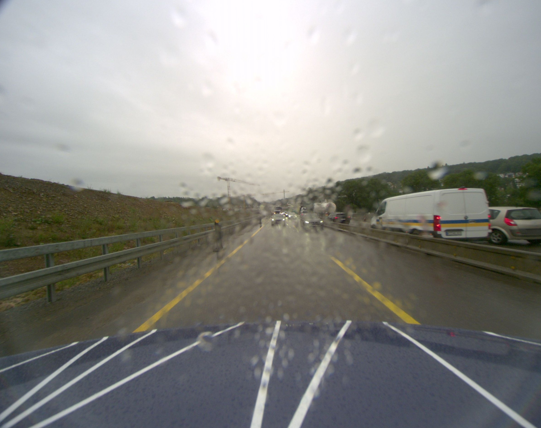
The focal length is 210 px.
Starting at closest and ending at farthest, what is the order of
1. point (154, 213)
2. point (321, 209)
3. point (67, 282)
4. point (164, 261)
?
point (67, 282), point (164, 261), point (154, 213), point (321, 209)

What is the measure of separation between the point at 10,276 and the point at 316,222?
724 inches

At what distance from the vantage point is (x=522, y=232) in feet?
24.2

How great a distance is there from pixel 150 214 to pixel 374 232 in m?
19.4

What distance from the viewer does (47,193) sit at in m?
13.2

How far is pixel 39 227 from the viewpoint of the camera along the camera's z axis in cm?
1001

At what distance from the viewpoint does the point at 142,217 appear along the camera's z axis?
1811 cm

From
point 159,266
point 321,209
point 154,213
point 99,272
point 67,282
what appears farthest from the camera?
point 321,209

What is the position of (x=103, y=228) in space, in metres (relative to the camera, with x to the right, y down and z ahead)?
(-9.57, 0.85, 12.39)

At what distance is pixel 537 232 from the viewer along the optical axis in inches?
279

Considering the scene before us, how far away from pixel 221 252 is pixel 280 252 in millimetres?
2679

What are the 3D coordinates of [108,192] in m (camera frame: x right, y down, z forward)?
(-14.03, -1.85, 18.75)

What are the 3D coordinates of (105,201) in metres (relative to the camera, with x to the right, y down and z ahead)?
(-12.90, -0.96, 16.92)

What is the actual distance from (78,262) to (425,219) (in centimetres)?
1388

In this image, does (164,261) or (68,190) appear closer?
(164,261)

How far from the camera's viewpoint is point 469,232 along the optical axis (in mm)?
6244

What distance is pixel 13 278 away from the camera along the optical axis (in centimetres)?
681

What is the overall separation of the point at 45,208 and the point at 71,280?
36.0 feet

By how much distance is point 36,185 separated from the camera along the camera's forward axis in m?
13.3

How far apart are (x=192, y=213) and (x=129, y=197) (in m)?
9.77

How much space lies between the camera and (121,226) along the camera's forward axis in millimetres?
13740
